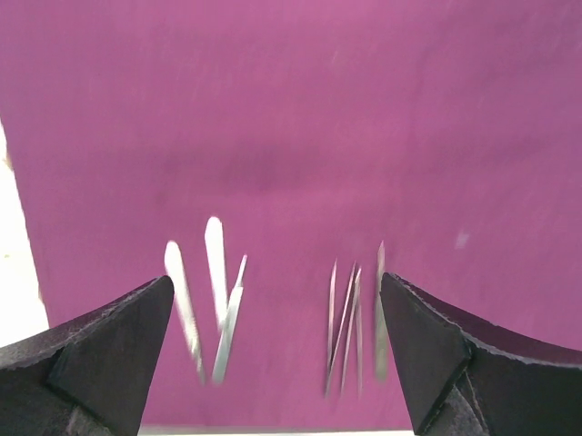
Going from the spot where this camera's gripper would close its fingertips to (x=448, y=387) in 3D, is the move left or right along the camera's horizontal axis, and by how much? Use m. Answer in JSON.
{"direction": "right", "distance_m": 0.046}

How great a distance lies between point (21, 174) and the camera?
0.277 m

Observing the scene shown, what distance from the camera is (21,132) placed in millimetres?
268

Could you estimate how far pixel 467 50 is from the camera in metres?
0.247

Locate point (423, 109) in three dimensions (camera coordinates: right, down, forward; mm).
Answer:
(93, -82, 259)

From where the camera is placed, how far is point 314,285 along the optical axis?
298 millimetres

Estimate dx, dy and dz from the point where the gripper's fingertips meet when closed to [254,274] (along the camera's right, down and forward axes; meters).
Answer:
(-0.028, 0.021, 0.149)

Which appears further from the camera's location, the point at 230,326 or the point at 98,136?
the point at 230,326

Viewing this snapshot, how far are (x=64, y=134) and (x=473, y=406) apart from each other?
12.13 inches

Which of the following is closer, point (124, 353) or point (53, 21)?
point (124, 353)

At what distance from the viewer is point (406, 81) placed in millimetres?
253

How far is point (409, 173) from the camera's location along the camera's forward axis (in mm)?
272

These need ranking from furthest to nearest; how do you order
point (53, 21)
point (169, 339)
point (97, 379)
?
point (169, 339) > point (53, 21) > point (97, 379)

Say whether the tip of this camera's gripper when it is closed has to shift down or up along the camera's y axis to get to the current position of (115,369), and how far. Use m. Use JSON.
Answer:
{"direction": "down", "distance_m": 0.017}

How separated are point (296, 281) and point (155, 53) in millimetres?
203

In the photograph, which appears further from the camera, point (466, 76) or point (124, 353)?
point (466, 76)

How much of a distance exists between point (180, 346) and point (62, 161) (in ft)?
0.600

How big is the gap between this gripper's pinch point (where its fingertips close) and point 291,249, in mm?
142

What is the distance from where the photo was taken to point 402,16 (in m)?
0.242

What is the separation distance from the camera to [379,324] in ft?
1.006

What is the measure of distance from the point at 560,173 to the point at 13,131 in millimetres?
421

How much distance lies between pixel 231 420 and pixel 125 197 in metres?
0.230

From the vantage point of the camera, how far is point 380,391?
12.83 inches

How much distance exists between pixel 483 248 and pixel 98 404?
284mm

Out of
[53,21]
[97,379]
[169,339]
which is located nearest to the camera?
[97,379]

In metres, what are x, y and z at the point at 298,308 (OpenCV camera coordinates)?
(0.002, 0.075, 0.304)

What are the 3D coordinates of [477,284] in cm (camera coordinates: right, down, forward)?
(15.2, 5.4, 29.5)
